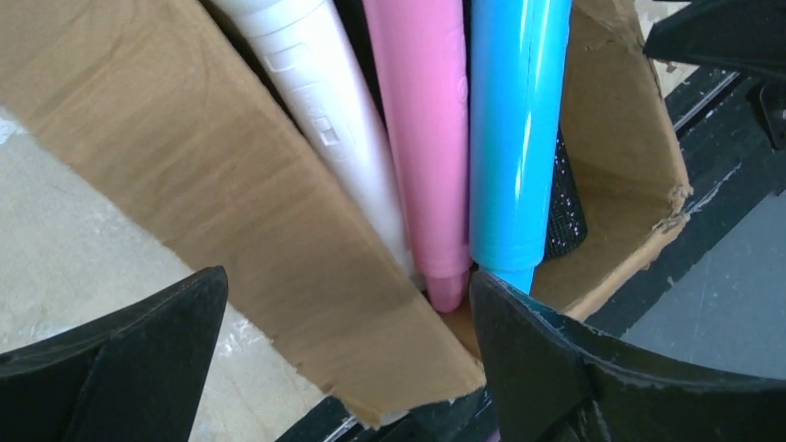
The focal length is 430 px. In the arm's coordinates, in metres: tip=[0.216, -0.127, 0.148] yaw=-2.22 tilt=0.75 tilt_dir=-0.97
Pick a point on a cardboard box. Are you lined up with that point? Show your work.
Cardboard box: at (92, 43)
Spot straight below the gripper: (338, 265)
Offset right in the picture: about -0.078 m
Offset up in the picture: about 0.074 m
Picture right, in the arm's axes = (cos(yaw), sin(yaw)) = (cos(-2.22), sin(-2.22)) = (-0.605, -0.797)
Picture up, in the arm's axes = (-sin(yaw), cos(yaw)) = (0.797, -0.605)
Move = offset right * picture right + offset up * picture up = -0.078 * (-0.605, -0.797) + 0.074 * (0.797, -0.605) = (0.106, 0.017) m
Goal = tip + move = (0.216, -0.127) + (0.106, 0.017) = (0.322, -0.110) m
Length of the move = sqrt(0.106^2 + 0.017^2) = 0.107 m
Lined up (within 0.02 m)? 0.107 >= 0.02, so no
